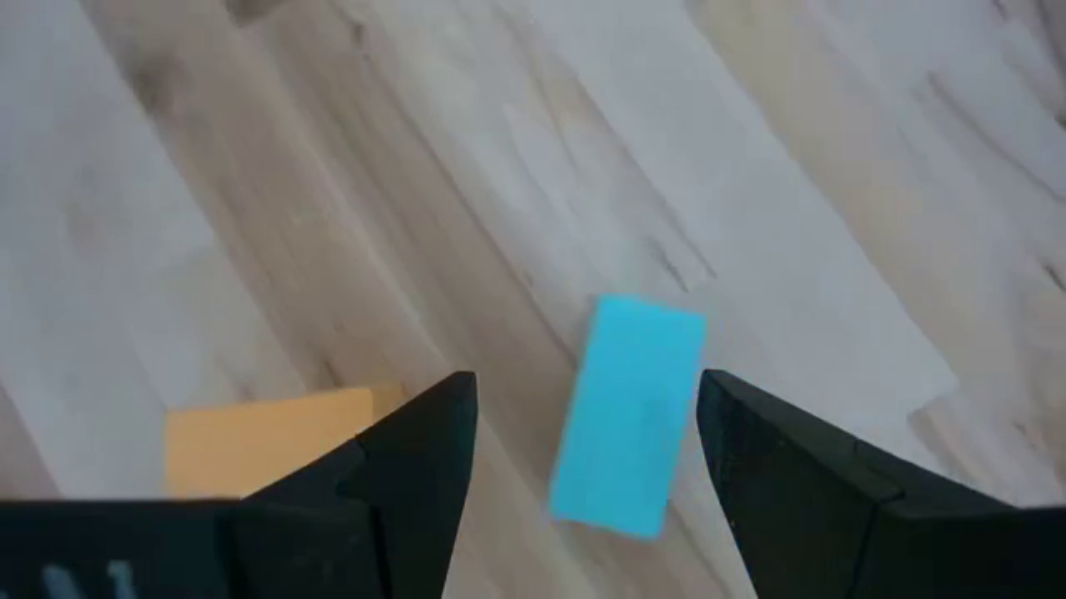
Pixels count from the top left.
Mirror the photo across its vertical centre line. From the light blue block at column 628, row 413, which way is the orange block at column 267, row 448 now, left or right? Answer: right
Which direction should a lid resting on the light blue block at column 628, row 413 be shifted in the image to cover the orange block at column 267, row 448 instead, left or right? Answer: left
